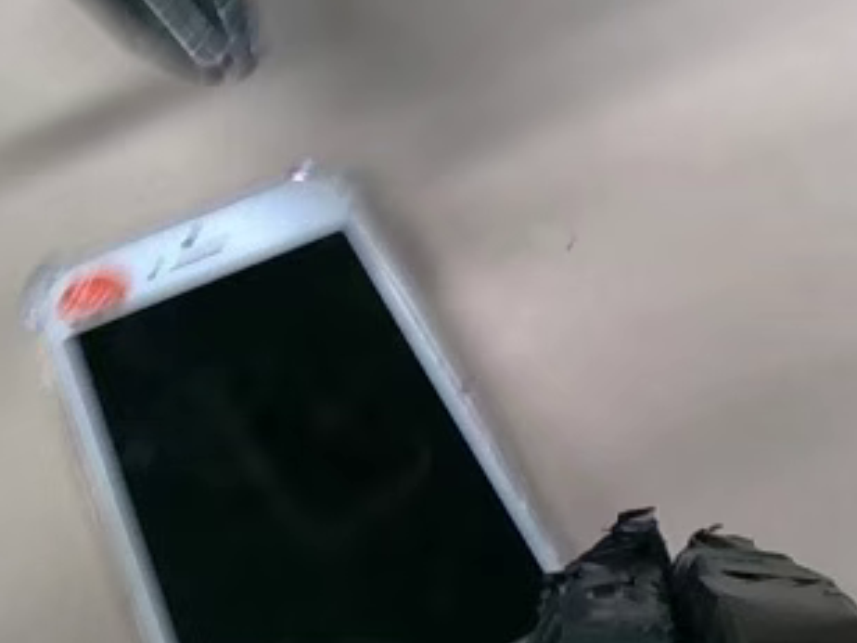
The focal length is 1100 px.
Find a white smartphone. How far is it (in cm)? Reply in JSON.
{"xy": [351, 460], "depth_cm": 16.8}
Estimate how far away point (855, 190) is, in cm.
19.6
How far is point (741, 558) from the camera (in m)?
0.087
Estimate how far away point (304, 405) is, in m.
0.173
